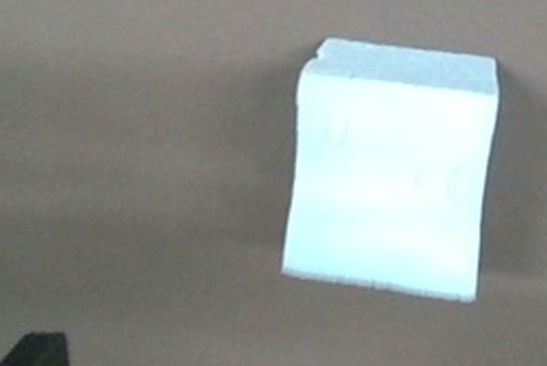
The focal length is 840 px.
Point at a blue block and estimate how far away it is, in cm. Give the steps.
Position in the image: (388, 191)
Edges: (295, 157), (486, 180)
Apparent span = sqrt((486 - 295)^2 + (180 - 157)^2) = 192 px
Real span: about 5.6 cm
Distance = focal length * real span / apparent span = 840 * 5.6 / 192 = 24.5 cm
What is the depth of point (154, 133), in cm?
31.0
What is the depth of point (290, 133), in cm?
30.5
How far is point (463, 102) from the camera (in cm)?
23.7
